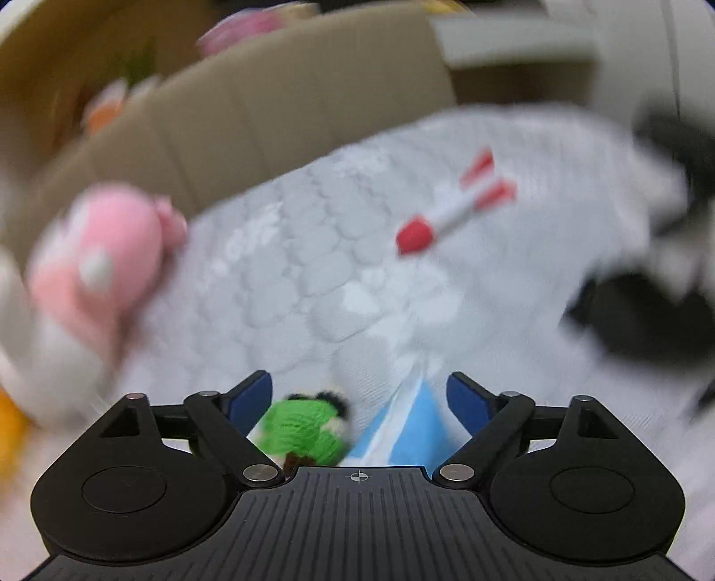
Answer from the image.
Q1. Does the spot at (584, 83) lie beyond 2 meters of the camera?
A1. No

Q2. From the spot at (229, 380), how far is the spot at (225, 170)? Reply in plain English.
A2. The spot at (229, 380) and the spot at (225, 170) are 0.571 meters apart.

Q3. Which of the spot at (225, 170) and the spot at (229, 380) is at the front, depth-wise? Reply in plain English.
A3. Of the spot at (229, 380) and the spot at (225, 170), the one nearer the lens is the spot at (229, 380).

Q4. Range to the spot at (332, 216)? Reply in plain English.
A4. The distance from the camera to the spot at (332, 216) is 0.445 meters.

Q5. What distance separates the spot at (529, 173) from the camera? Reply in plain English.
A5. The camera sees the spot at (529, 173) at a depth of 0.371 meters.

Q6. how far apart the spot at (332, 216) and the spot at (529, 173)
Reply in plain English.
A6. The spot at (529, 173) lies at a distance from the spot at (332, 216) of about 0.270 meters.

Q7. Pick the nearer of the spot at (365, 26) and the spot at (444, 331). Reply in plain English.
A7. For the spot at (365, 26) versus the spot at (444, 331), closer to the camera is the spot at (444, 331).

